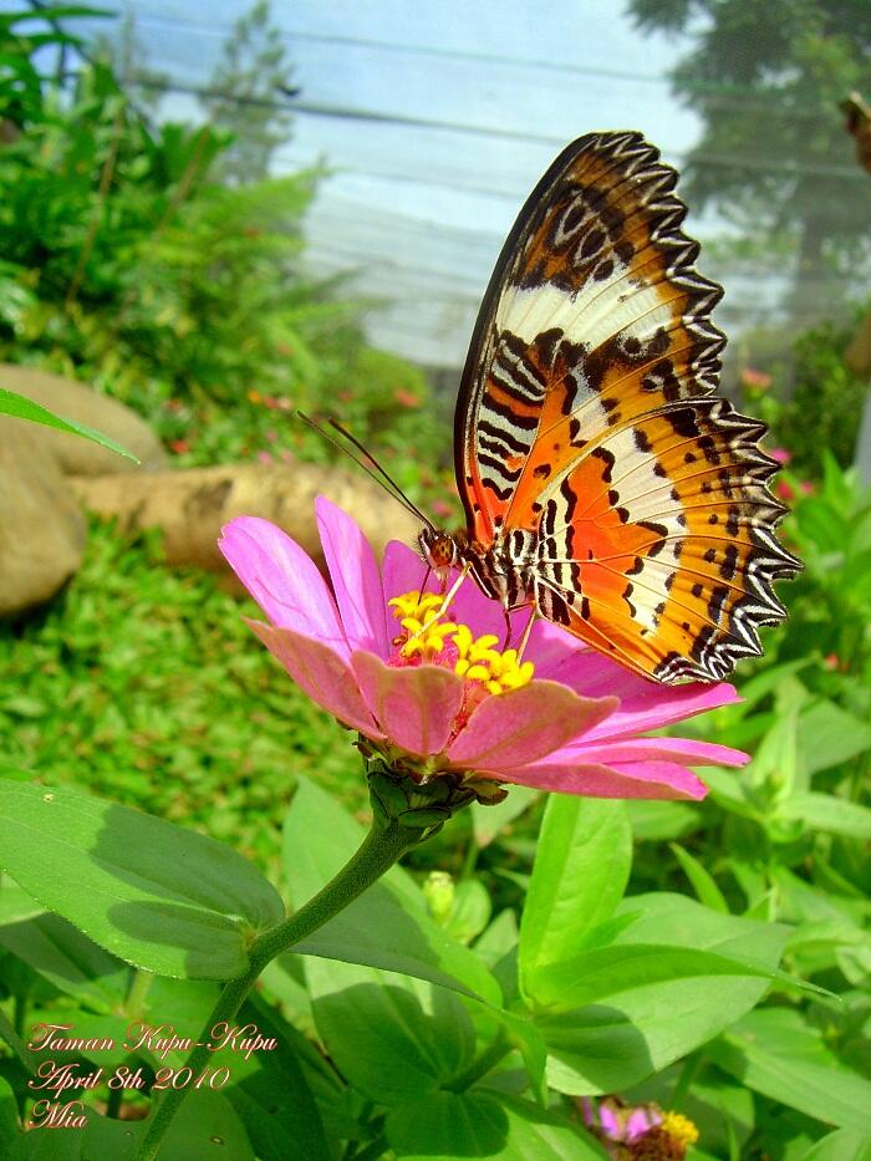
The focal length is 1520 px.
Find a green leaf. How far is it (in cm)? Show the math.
Location: (636, 973)
Endpoints: (536, 983), (788, 976)
Span in pixels = sqrt((788 - 536)**2 + (983 - 976)**2) = 252 px
Physical span ~ 2.6 cm
Depth = focal length * physical span / span in pixels = 1520 * 2.6 / 252 = 15.7 cm
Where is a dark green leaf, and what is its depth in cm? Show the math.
Location: (484, 1130)
Endpoints: (387, 1123), (604, 1150)
Span in pixels = sqrt((604 - 387)**2 + (1150 - 1123)**2) = 219 px
Physical span ~ 2.3 cm
Depth = focal length * physical span / span in pixels = 1520 * 2.3 / 219 = 16.0 cm
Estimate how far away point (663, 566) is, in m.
0.203
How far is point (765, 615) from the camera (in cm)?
19.6
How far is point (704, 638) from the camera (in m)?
0.195
